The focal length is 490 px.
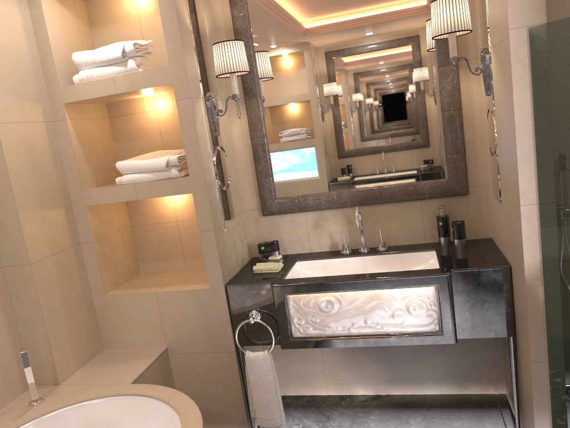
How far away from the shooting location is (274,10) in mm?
2609

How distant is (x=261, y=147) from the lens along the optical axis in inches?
108

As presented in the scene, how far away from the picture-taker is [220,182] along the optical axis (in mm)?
2541

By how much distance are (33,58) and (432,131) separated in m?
2.02

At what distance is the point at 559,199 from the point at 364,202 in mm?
2129

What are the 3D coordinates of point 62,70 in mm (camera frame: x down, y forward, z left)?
(-722, 2487, 1120)

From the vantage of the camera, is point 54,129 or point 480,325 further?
point 54,129

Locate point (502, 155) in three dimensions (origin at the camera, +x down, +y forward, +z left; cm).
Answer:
(-24, 208, -92)

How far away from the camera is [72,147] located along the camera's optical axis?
2.50m

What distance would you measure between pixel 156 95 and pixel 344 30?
42.4 inches

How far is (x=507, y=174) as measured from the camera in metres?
2.03

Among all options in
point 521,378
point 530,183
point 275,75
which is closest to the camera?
point 530,183

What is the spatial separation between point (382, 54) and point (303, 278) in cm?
121

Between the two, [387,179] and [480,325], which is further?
[387,179]

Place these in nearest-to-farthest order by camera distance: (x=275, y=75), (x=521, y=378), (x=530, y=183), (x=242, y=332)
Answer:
(x=530, y=183) < (x=521, y=378) < (x=242, y=332) < (x=275, y=75)

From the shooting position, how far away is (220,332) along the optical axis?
2.52 m

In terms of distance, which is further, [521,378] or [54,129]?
[54,129]

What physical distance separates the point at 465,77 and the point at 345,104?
2.01 feet

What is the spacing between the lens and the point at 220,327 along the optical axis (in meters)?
2.52

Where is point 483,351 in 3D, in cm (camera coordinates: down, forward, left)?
(74, 266, -107)

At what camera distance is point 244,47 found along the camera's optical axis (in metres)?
2.46

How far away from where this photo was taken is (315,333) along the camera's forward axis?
2.38m

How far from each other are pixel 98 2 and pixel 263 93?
103 cm
